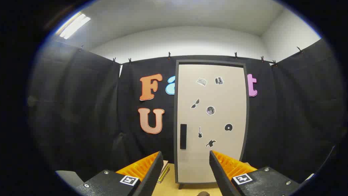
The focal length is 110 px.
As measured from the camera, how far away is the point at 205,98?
0.512 meters

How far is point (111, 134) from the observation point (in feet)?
3.443

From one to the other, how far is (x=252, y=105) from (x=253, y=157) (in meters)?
0.715

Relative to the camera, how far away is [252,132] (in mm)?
883

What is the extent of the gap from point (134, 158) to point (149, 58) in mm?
1491

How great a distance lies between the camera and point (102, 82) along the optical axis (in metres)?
1.086

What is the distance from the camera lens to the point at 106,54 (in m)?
1.779

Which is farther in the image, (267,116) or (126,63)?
(126,63)

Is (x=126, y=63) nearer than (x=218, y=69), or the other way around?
(x=218, y=69)

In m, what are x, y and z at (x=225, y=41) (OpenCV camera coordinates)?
(0.689, -0.951, 1.228)

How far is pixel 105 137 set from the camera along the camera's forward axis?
964 mm

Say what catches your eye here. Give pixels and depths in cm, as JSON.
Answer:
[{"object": "shoe cabinet", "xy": [211, 123], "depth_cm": 48.8}]

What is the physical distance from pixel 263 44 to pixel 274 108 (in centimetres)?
127.8

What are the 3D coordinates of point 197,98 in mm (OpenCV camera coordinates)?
(115, 3, 519)

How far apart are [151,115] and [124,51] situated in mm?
1406

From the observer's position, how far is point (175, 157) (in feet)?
1.627

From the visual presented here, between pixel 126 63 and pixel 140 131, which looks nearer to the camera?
pixel 140 131

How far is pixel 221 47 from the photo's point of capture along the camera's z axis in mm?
1218
